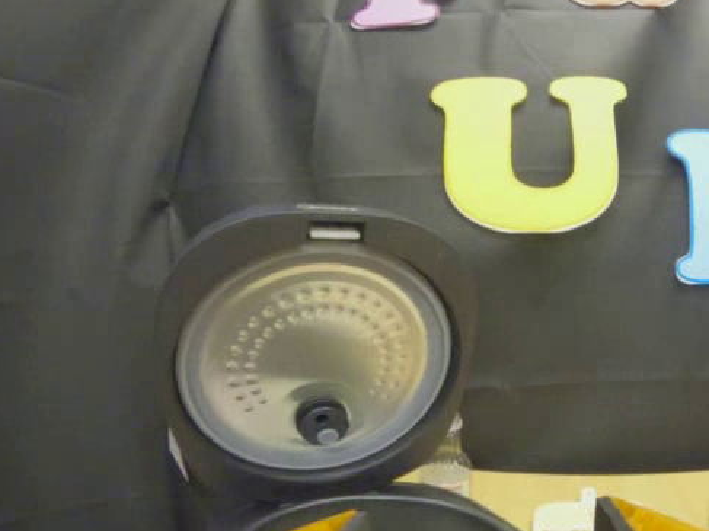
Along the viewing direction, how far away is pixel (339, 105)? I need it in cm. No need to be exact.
86cm
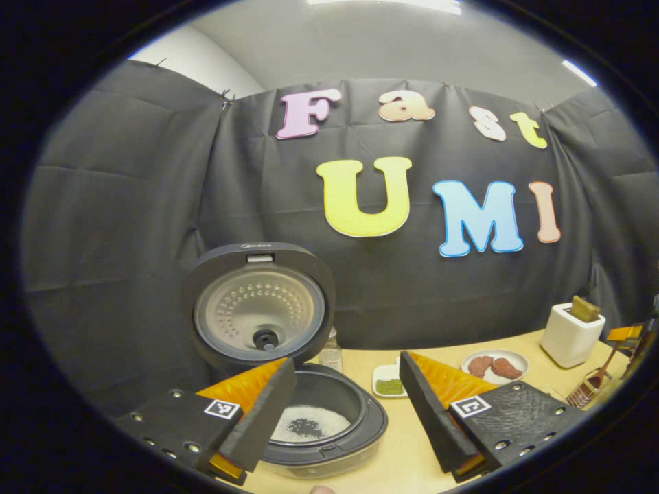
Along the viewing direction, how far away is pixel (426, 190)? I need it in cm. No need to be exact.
72cm
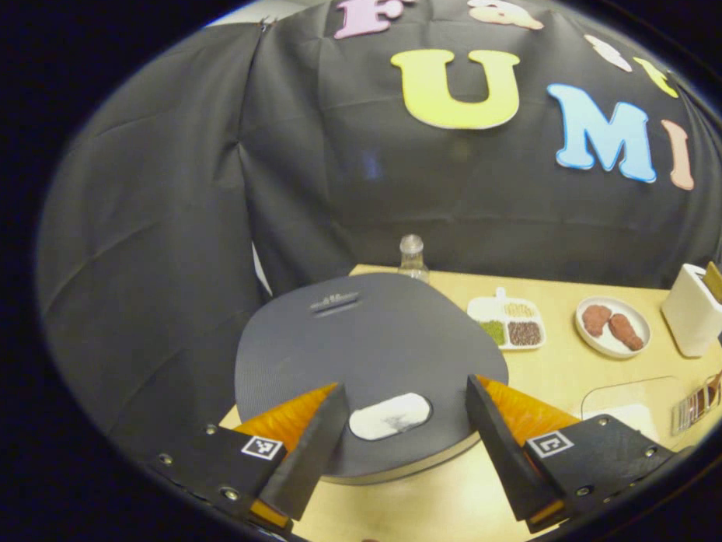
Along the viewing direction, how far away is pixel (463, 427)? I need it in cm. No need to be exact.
12cm
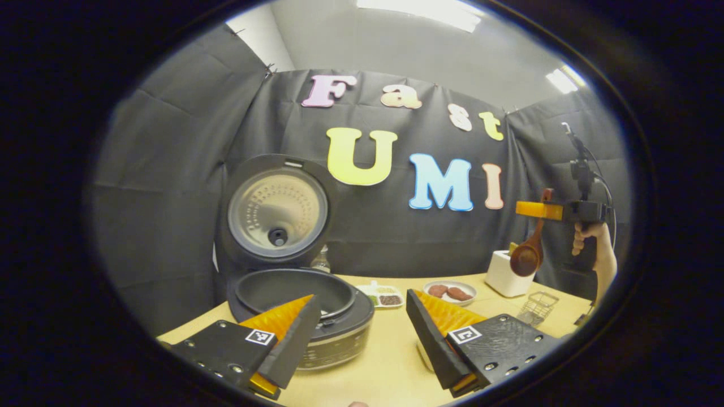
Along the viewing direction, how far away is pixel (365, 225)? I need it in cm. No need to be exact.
83cm
